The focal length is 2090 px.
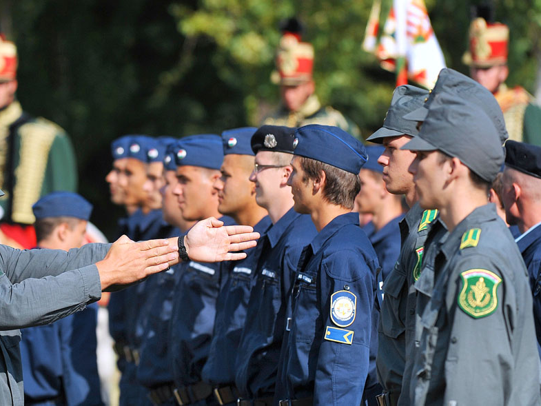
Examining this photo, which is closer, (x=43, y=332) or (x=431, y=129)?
(x=431, y=129)

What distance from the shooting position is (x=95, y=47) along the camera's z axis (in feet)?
125

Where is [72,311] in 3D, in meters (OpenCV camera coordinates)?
(-0.82, 0.45, 8.64)

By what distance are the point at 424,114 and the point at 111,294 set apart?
29.3 ft

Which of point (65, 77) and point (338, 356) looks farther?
point (65, 77)

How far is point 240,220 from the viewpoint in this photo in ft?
40.0

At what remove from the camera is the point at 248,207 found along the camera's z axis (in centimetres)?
1212

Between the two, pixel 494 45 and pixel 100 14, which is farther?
pixel 100 14

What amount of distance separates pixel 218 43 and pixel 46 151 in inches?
567

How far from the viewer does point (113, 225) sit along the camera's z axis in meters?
39.4

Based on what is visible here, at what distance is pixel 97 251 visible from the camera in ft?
31.2

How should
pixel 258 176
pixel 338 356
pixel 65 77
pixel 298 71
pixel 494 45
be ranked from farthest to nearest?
1. pixel 65 77
2. pixel 298 71
3. pixel 494 45
4. pixel 258 176
5. pixel 338 356

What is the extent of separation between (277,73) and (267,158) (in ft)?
31.7

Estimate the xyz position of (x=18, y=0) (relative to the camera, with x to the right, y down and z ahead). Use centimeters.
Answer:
(-433, -349, 3593)

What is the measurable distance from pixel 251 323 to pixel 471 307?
3832 mm

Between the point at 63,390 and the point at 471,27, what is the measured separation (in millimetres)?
6065

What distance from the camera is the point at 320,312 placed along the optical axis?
9135mm

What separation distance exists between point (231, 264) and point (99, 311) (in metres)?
9.60

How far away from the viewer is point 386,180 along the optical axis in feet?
30.5

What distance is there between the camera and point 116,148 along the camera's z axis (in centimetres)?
1866

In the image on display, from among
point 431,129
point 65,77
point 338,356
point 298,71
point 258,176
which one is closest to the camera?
point 431,129

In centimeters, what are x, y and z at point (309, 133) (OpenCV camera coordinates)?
(18, -33, 996)

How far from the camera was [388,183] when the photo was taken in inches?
365
